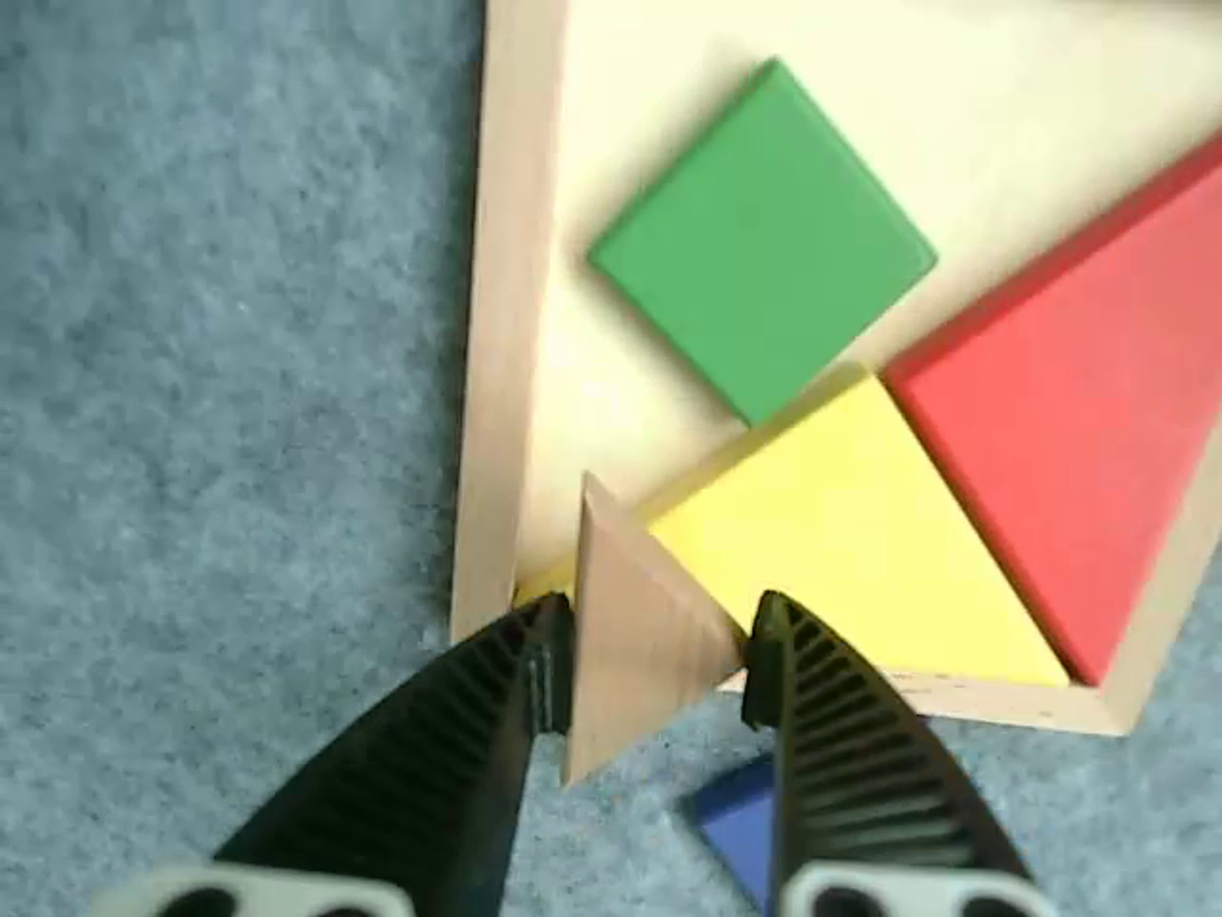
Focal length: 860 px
[request] Looking at the picture, what's the actual width of the green square at 764,237 (mm)? A rough figure will do.
[reply] about 35 millimeters
[request] How much is the distance from the plain tan triangle at 640,619 to the yellow triangle at 850,545 (mm)? A rough figure will do.
[reply] about 41 millimeters
